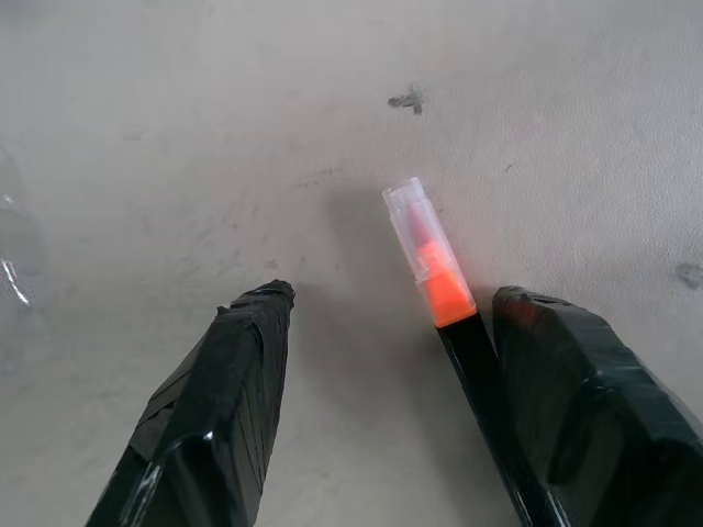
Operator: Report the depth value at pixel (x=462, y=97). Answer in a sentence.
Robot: Its depth is about 10.4 centimeters.
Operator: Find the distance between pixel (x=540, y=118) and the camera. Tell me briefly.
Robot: Approximately 10.1 centimeters.
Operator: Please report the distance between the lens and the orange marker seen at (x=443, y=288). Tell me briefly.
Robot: Close to 9.5 centimeters.
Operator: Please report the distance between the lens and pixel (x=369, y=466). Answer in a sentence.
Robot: The camera is 9.6 centimeters from pixel (x=369, y=466).
